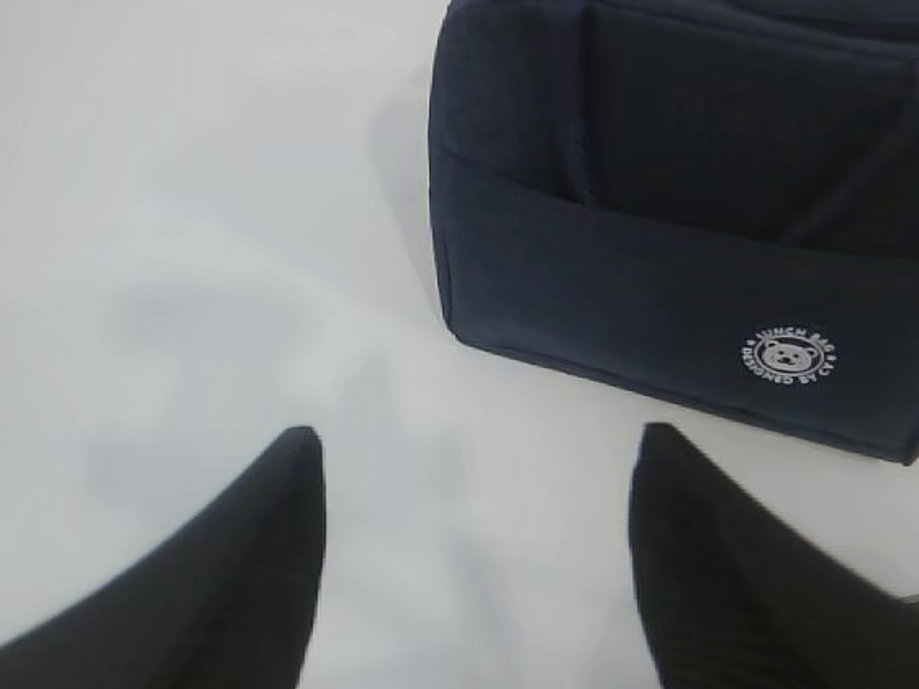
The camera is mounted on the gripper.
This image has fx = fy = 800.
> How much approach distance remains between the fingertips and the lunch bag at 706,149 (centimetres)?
16.5 centimetres along the approach axis.
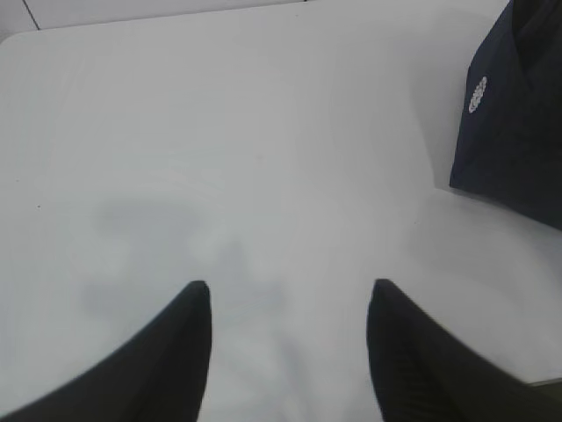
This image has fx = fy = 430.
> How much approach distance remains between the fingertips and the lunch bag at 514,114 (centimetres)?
23.2 centimetres along the approach axis.
